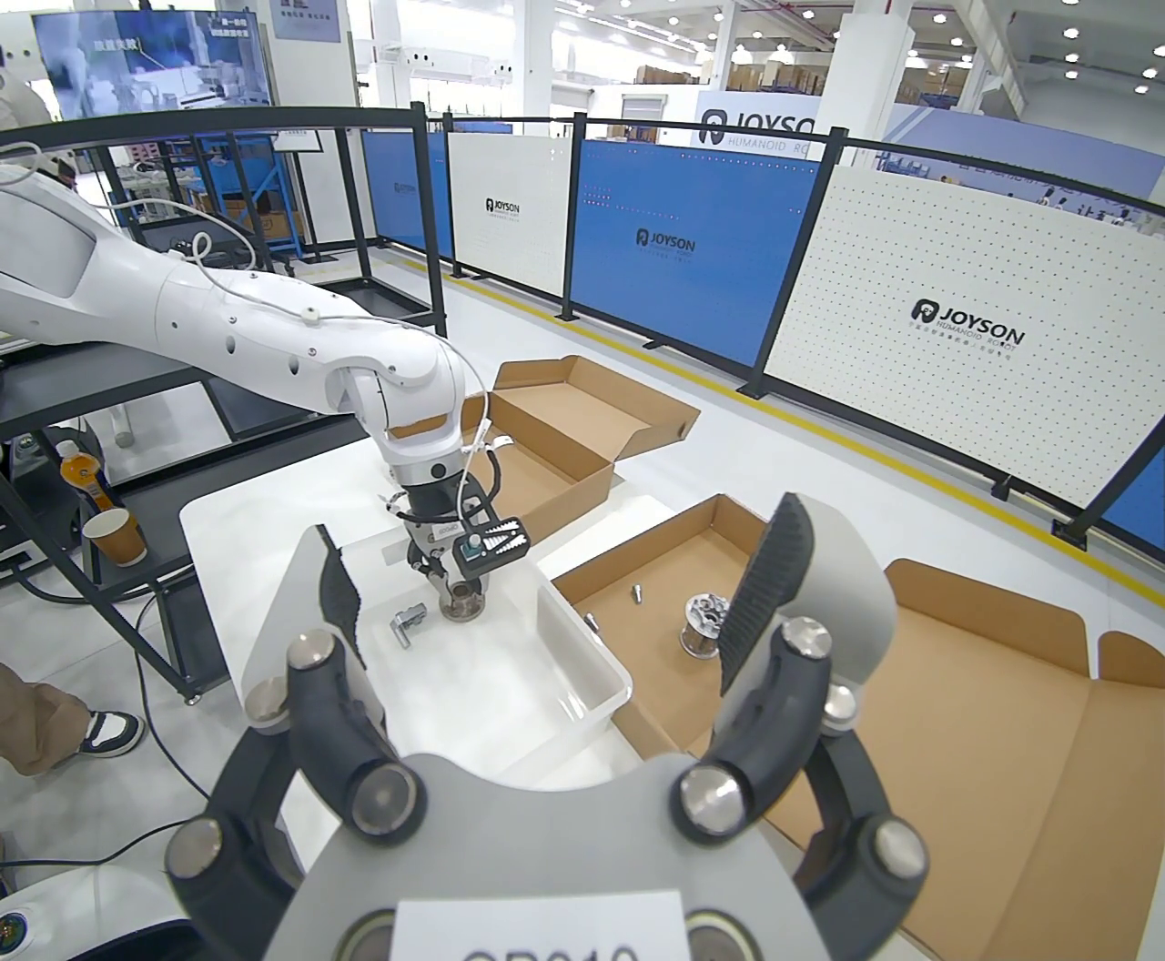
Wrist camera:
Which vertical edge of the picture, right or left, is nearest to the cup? left
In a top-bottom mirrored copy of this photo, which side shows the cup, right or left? left
